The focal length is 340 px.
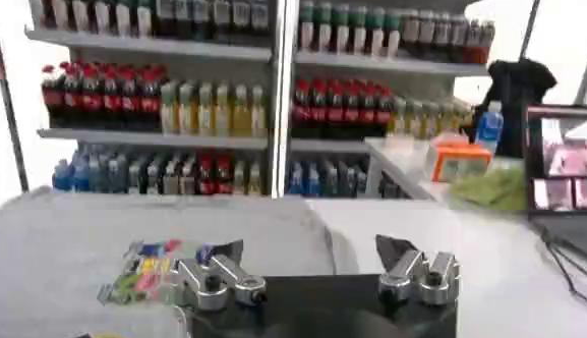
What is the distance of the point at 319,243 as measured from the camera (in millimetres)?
548

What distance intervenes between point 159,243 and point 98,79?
3.521 feet

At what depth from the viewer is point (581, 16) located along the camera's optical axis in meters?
2.036

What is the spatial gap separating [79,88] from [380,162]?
1.179m

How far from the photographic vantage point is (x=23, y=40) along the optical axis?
1.815 metres

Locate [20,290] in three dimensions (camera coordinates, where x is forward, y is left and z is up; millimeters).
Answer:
(402, 322, -144)

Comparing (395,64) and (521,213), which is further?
(395,64)

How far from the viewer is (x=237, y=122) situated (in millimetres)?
1416

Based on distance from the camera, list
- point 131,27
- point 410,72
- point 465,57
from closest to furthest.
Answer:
point 131,27 < point 465,57 < point 410,72

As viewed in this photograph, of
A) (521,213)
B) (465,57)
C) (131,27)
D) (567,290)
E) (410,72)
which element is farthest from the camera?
(410,72)

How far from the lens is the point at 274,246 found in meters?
0.530

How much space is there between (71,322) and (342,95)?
49.51 inches

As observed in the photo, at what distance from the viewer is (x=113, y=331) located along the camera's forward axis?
0.354 m

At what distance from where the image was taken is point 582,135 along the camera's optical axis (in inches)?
27.97

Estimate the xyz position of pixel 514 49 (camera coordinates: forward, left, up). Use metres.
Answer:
(1.902, -1.278, 0.690)

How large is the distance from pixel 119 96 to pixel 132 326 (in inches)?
46.79

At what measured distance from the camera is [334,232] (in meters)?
0.580

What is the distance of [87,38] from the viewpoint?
126.8 centimetres

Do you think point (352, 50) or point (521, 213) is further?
point (352, 50)

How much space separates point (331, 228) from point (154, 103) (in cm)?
104.6

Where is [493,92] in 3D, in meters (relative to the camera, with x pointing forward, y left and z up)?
(1.223, -0.745, 0.285)

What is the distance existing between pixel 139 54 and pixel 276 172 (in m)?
0.869

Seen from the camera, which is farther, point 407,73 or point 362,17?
point 407,73
